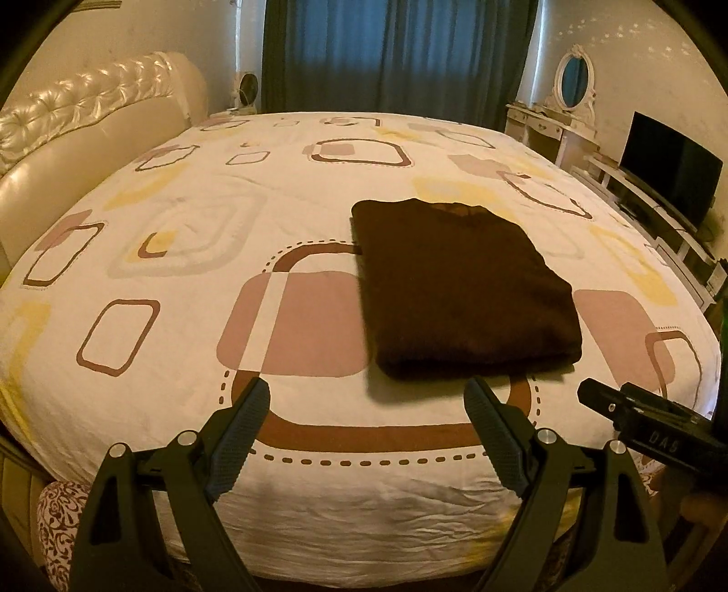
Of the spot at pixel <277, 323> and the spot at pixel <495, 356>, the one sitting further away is the spot at pixel <277, 323>.
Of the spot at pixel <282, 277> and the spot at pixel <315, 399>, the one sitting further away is the spot at pixel <282, 277>.
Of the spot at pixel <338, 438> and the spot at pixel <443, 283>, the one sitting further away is the spot at pixel <443, 283>.
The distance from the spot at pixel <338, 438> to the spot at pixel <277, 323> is 4.5 inches.
